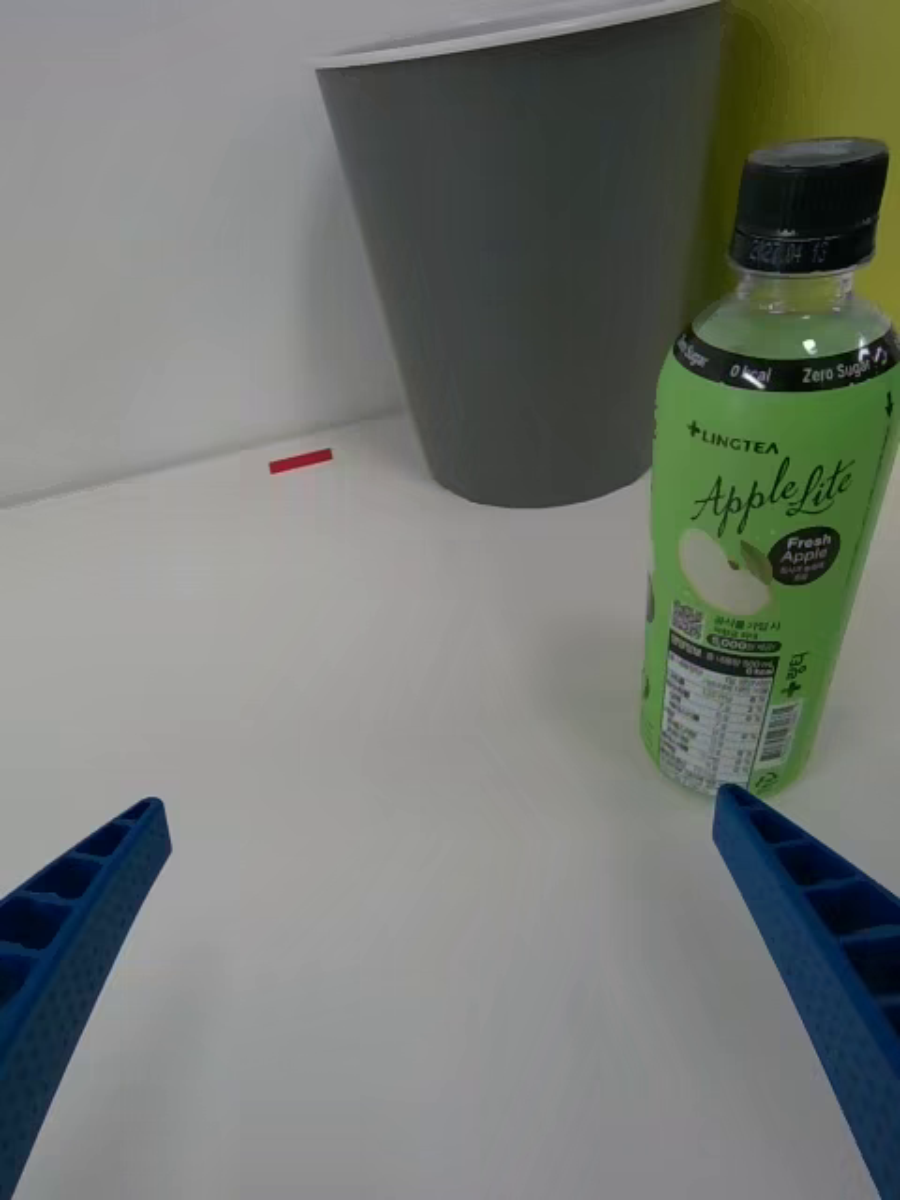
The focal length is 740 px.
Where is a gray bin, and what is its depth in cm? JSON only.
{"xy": [537, 252], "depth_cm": 33.4}
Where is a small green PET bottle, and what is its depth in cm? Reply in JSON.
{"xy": [765, 490], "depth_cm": 18.4}
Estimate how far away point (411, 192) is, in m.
0.328
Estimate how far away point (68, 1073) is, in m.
0.221
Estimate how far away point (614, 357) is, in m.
0.379
